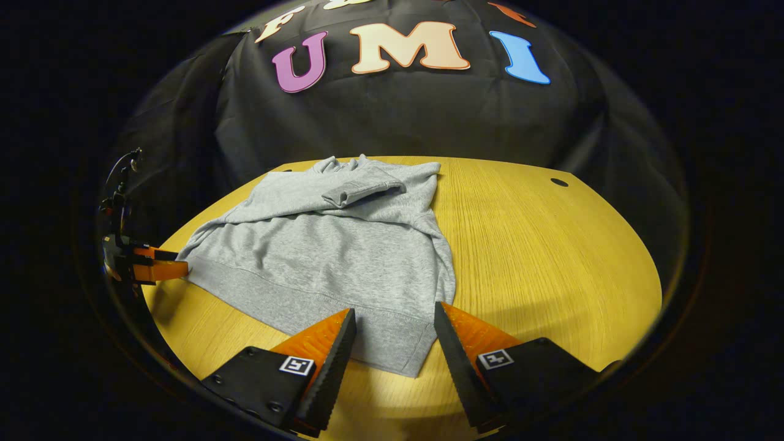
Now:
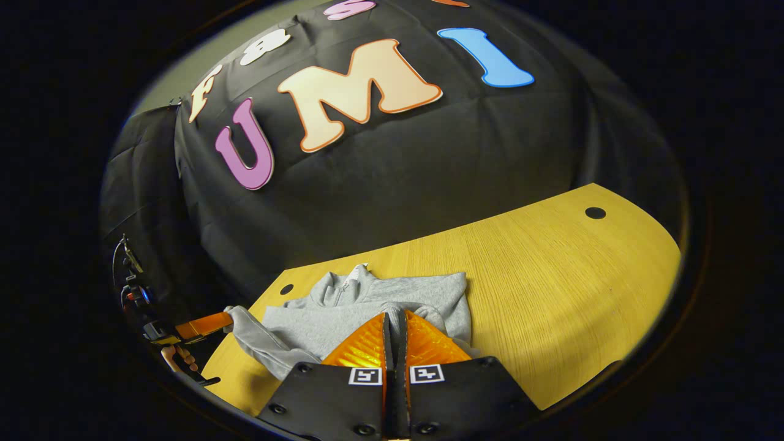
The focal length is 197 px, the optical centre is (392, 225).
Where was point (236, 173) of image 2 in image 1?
[281, 79]
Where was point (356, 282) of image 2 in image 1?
[356, 163]
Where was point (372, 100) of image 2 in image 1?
[417, 55]
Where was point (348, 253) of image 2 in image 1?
[349, 155]
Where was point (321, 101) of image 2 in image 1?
[379, 46]
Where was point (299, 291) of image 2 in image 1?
[298, 170]
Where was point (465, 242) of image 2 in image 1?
[446, 164]
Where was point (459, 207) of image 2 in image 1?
[450, 142]
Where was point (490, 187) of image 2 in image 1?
[479, 136]
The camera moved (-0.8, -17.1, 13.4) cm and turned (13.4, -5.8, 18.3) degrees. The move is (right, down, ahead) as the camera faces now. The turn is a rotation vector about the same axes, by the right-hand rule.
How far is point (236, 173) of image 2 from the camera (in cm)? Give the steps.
In image 1: (281, 79)
Lens distortion: too large to triangulate
Depth by eye ≈ 49.7 cm
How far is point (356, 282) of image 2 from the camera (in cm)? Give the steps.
In image 1: (356, 163)
Lens distortion: too large to triangulate
Depth by eye ≈ 42.1 cm
